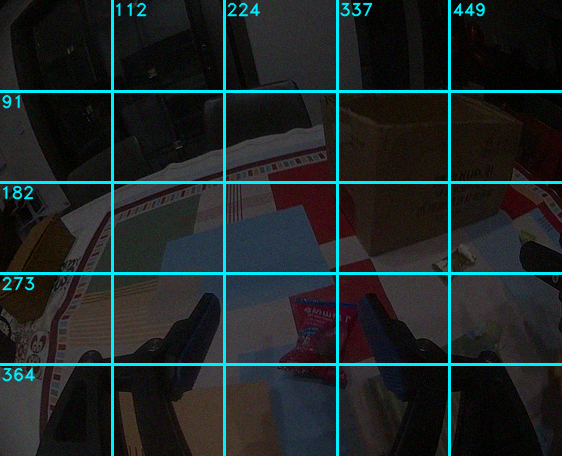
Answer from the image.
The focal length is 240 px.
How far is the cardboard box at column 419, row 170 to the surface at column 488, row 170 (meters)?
0.116 meters.
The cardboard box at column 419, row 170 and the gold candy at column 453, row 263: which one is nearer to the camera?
The cardboard box.
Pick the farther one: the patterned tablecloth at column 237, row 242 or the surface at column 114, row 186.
The surface at column 114, row 186.
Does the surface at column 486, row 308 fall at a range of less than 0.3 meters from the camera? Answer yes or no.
Yes.
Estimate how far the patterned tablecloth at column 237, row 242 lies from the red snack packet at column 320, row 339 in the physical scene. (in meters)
0.189 meters.
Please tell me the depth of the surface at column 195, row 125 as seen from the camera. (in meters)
1.383 meters.
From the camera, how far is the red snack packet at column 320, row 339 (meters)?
0.185 meters.
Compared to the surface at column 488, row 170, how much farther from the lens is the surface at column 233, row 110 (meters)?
0.619 meters.
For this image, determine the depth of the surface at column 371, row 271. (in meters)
0.249 meters.
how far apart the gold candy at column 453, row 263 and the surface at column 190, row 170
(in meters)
0.580 meters.
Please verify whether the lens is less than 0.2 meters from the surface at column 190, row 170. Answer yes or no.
No.
